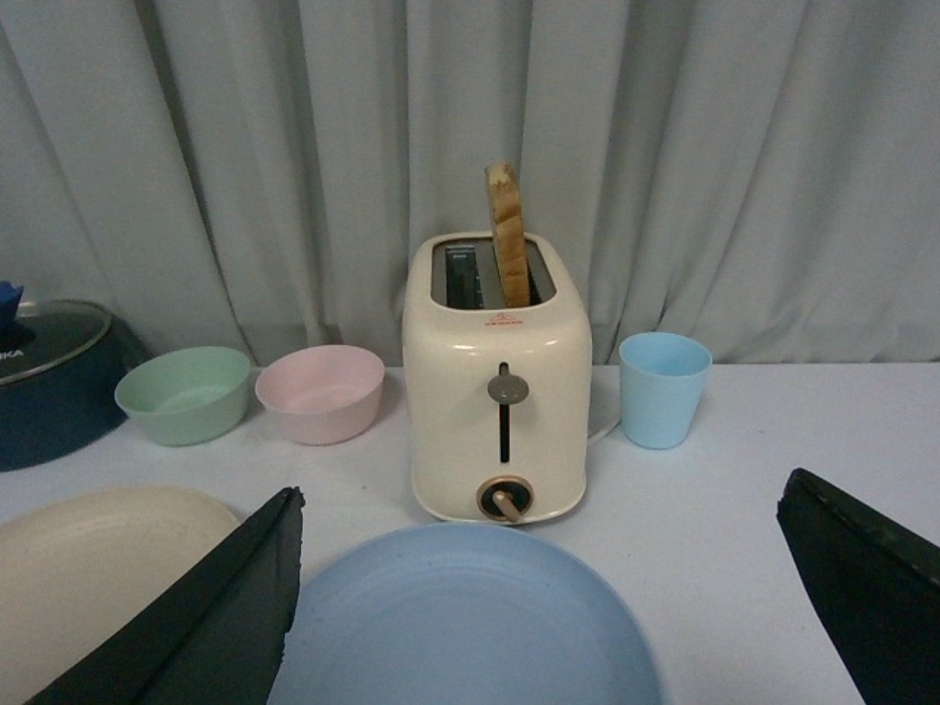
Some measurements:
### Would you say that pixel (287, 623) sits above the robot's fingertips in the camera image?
No.

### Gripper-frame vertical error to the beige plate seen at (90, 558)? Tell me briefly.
0.258 m down in the tool frame.

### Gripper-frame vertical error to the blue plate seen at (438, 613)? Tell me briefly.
0.251 m down in the tool frame.

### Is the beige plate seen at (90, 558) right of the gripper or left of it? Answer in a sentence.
It's left for the beige plate seen at (90, 558).

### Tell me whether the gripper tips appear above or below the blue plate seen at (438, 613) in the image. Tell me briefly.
In the image, the gripper tips are above the blue plate seen at (438, 613).

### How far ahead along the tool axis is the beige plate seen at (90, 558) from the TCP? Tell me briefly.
Roughly 0.207 m ahead of the tips.

